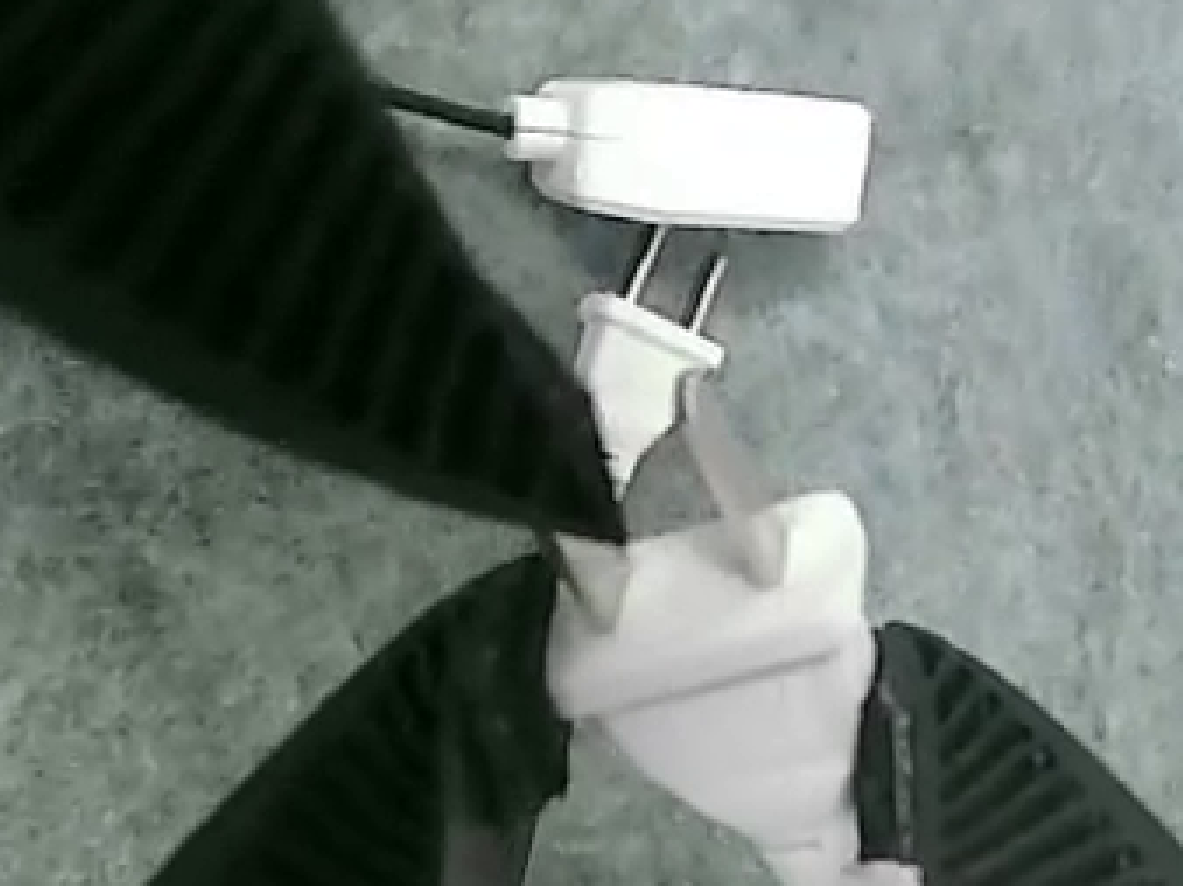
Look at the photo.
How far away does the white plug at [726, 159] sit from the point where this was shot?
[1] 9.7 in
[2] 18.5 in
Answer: [1] 9.7 in
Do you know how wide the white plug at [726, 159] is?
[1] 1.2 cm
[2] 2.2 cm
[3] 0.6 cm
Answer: [2] 2.2 cm
